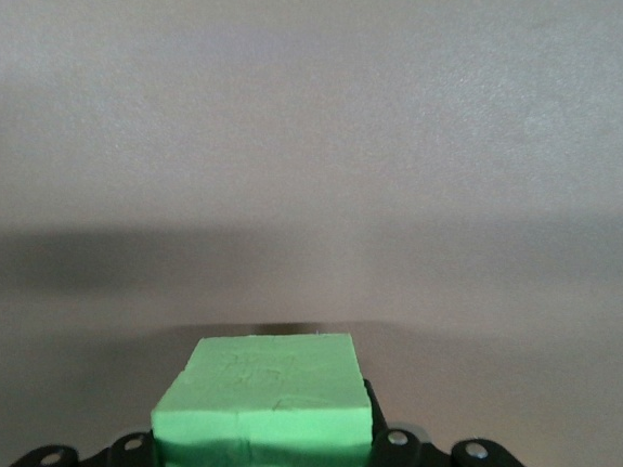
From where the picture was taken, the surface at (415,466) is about 10.1 cm away.
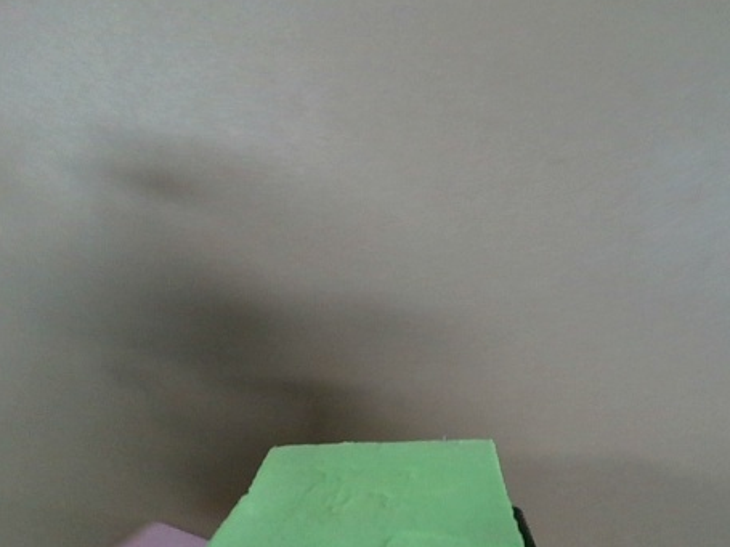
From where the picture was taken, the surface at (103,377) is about 31.6 cm away.
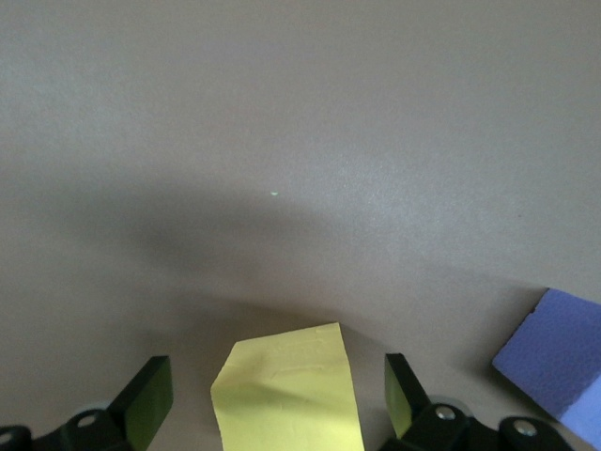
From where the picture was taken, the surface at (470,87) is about 20.7 cm away.
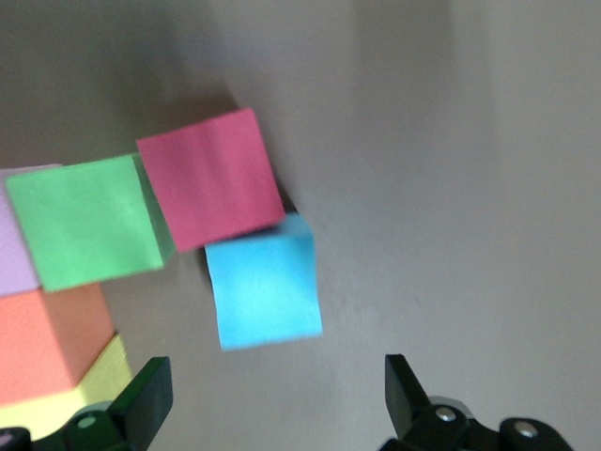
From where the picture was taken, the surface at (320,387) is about 27.8 cm away.
